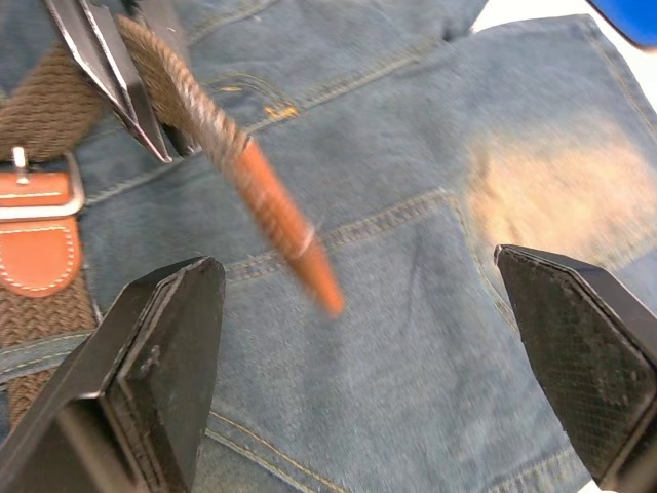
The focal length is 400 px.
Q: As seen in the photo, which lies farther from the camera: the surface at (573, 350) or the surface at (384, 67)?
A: Between the surface at (573, 350) and the surface at (384, 67), the greater distance from the camera belongs to the surface at (384, 67).
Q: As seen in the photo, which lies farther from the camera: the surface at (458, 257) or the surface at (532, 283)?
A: Between the surface at (458, 257) and the surface at (532, 283), the greater distance from the camera belongs to the surface at (458, 257).
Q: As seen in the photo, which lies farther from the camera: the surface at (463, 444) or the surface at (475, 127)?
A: Between the surface at (463, 444) and the surface at (475, 127), the greater distance from the camera belongs to the surface at (475, 127).
